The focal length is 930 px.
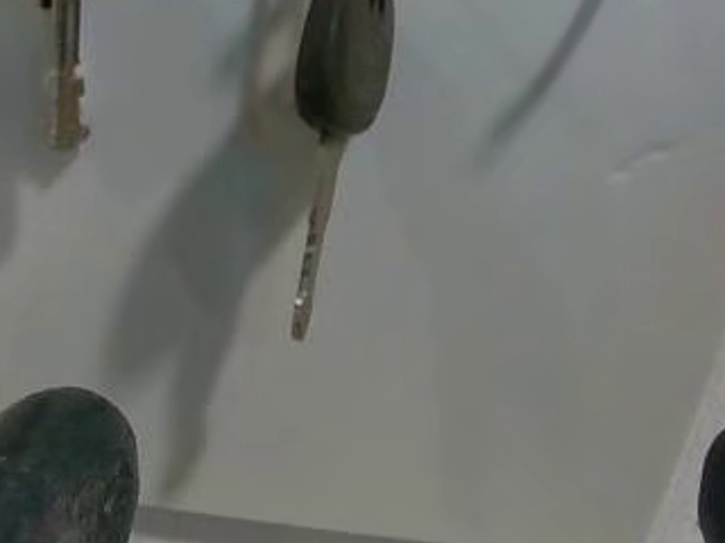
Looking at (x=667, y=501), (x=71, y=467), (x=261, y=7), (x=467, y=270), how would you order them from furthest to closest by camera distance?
(x=667, y=501) > (x=467, y=270) > (x=261, y=7) > (x=71, y=467)

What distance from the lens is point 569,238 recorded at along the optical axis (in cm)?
23.1

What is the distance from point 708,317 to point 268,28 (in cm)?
13.6

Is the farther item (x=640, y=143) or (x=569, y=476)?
(x=569, y=476)

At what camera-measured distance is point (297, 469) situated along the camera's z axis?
0.242 metres

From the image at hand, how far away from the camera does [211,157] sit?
212mm

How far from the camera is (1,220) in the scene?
21.0cm

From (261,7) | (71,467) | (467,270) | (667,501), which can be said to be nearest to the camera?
(71,467)

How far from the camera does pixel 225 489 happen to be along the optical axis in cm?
24.0

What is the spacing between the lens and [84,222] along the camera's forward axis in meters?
0.213

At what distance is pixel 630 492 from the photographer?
26.0 cm

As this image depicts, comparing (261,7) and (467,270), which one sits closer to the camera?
(261,7)

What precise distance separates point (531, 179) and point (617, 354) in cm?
5.5

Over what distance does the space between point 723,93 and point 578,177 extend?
0.040 meters

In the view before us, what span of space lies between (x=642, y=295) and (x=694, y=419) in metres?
0.044

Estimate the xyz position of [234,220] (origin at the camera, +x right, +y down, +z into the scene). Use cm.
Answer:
(-3.0, -1.2, 21.7)

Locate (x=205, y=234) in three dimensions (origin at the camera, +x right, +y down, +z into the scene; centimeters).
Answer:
(-3.7, -0.8, 21.7)

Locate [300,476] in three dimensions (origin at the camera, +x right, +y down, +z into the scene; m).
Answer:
(-0.017, 0.055, 0.243)

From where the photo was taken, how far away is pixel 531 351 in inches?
9.43

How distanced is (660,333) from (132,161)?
14.1cm

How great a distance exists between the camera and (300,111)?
0.606 ft

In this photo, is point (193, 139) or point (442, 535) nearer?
point (193, 139)

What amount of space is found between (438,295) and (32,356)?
10.0 centimetres
